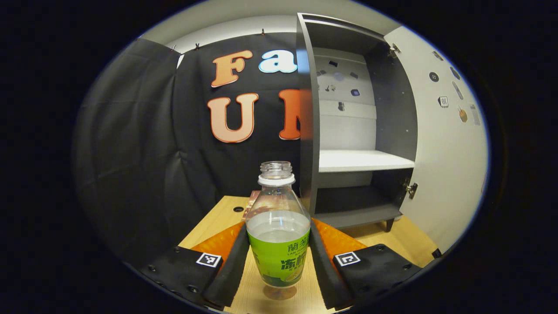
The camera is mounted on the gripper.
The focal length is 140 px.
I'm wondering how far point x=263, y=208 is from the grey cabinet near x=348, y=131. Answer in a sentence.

The straight-line distance between the grey cabinet near x=348, y=131 and point x=263, y=208 is 580 millimeters.

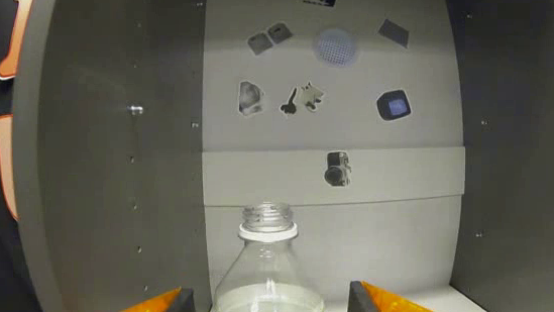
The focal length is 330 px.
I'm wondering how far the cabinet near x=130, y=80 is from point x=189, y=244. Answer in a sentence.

The straight-line distance between point x=189, y=244 and the cabinet near x=130, y=80 is 194 millimeters.

